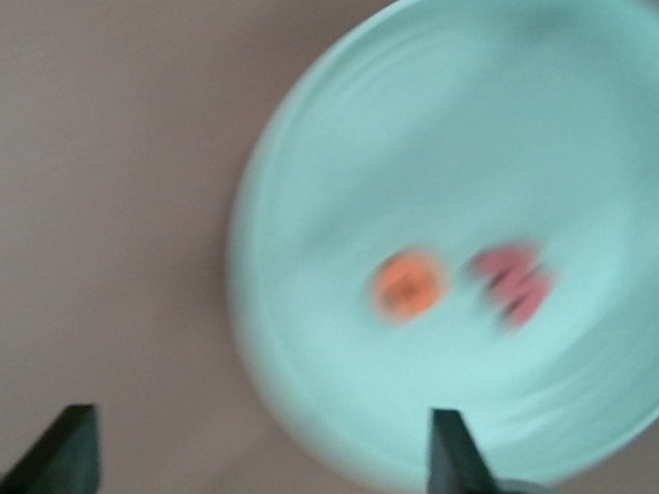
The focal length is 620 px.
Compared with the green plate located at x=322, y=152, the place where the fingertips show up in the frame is lower.
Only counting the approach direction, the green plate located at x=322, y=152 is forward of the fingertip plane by 0.076 meters.
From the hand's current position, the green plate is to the right.
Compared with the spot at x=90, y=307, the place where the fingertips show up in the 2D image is lower.
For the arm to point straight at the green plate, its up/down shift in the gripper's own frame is 0.070 meters up.
